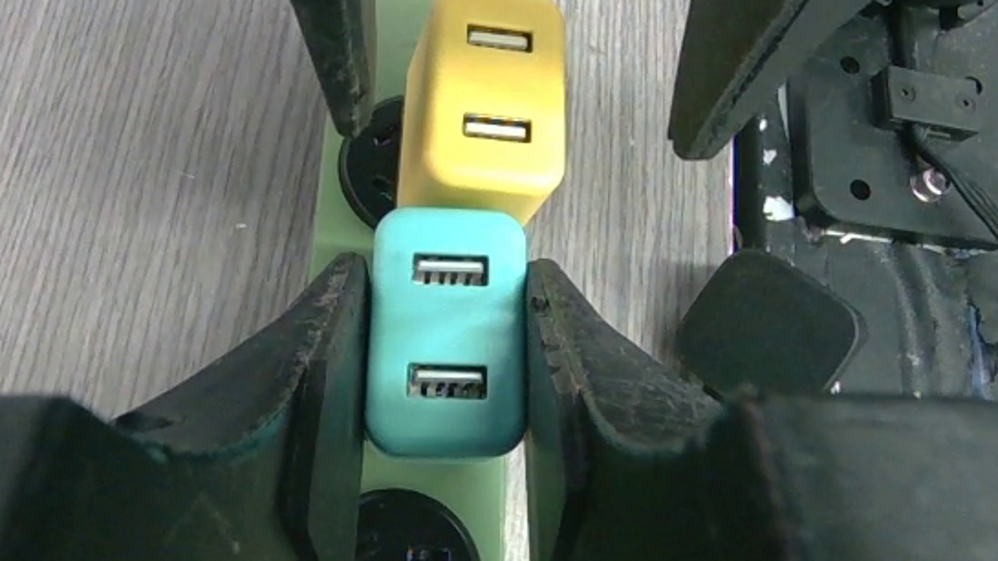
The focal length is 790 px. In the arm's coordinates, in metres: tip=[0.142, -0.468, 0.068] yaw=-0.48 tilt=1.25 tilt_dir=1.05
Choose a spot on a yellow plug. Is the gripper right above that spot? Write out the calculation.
Yellow plug: at (482, 158)
Going straight down, the gripper lands at: (439, 276)
Error right in the image ≈ 0.005 m
Error up in the image ≈ 0.015 m
Image right, in the arm's axes = (cos(yaw), sin(yaw)) = (cos(-0.48), sin(-0.48)) = (0.887, -0.462)
Image up, in the arm's axes = (-sin(yaw), cos(yaw)) = (0.462, 0.887)
Move = error right × image right + error up × image up = 0.005 × (0.887, -0.462) + 0.015 × (0.462, 0.887) = (0.011, 0.011) m
Target = tip + move = (0.142, -0.468) + (0.011, 0.011) = (0.153, -0.457) m
Distance to move = √(0.011² + 0.011²) = 0.016 m
Lined up (within 0.02 m)? 0.016 < 0.02, so yes
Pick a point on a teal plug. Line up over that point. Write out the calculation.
Teal plug: at (449, 253)
Going straight down, the gripper lands at: (439, 276)
Error right in the image ≈ 0.000 m
Error up in the image ≈ -0.001 m
Image right, in the arm's axes = (cos(yaw), sin(yaw)) = (cos(-0.48), sin(-0.48)) = (0.887, -0.462)
Image up, in the arm's axes = (-sin(yaw), cos(yaw)) = (0.462, 0.887)
Move = error right × image right + error up × image up = 0.000 × (0.887, -0.462) + (-0.001) × (0.462, 0.887) = (0.000, -0.001) m
Target = tip + move = (0.142, -0.468) + (0.000, -0.001) = (0.142, -0.469) m
Distance to move = √(0.000² + (-0.001)²) = 0.001 m
Lined up before moving (within 0.02 m)? 0.001 < 0.02, so yes
